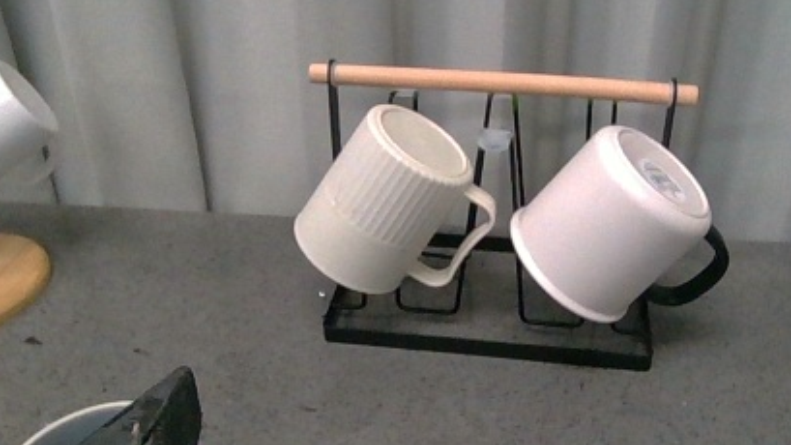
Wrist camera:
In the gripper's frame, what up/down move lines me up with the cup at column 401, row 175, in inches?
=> 5.3 inches down
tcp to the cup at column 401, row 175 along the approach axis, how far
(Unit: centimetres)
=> about 32.1 centimetres
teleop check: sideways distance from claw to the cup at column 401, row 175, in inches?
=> 1.2 inches to the left
